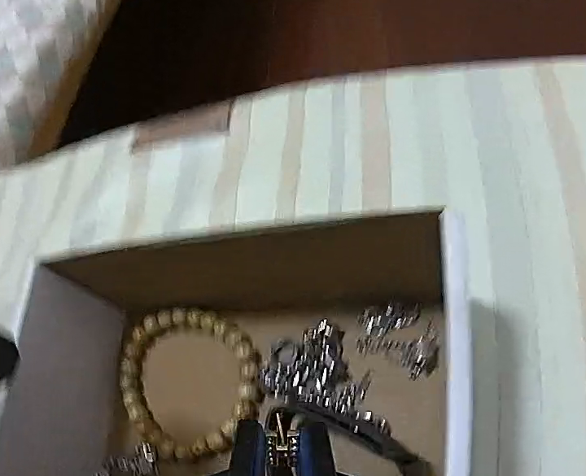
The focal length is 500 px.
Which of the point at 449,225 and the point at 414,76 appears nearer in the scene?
the point at 449,225

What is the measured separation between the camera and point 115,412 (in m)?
0.230

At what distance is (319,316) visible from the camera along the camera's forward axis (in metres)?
0.216

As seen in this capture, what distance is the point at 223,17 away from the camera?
1165 mm

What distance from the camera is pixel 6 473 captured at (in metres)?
0.163

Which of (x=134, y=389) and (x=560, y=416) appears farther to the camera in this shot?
(x=134, y=389)

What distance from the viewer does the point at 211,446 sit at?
0.655ft

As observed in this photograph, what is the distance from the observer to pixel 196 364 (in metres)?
0.227

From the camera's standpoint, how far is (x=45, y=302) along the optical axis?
201 mm

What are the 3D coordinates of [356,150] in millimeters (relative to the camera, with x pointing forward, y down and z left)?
(254, -45, -32)

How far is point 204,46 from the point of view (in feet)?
3.697

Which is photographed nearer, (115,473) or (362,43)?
(115,473)

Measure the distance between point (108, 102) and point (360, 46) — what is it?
0.621m

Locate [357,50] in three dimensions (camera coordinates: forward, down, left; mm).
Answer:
(946, -375, -128)

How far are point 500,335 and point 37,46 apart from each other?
563 millimetres

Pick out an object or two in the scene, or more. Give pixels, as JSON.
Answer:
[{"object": "chains", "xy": [325, 363]}]

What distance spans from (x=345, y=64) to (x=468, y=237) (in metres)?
0.803

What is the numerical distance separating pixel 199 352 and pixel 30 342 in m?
0.080
